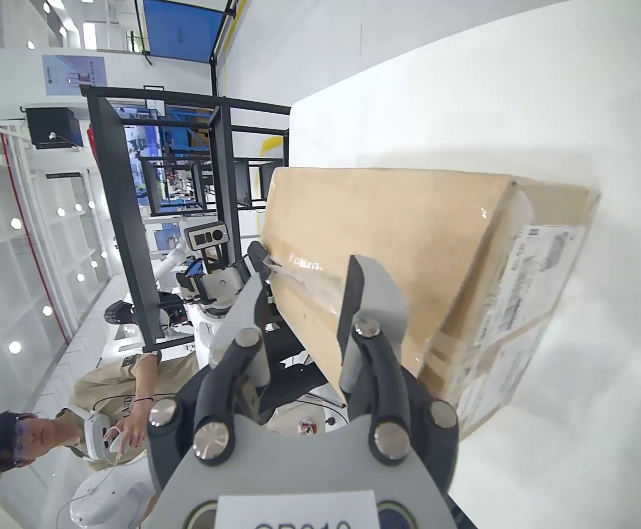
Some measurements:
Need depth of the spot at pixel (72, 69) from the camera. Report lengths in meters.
2.298 meters
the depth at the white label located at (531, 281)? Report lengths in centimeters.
15.1 centimeters
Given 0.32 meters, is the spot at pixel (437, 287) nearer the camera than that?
yes
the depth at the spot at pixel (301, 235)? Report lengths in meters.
0.278 meters
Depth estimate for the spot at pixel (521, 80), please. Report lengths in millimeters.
202 millimeters
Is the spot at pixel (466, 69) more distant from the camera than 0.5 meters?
no
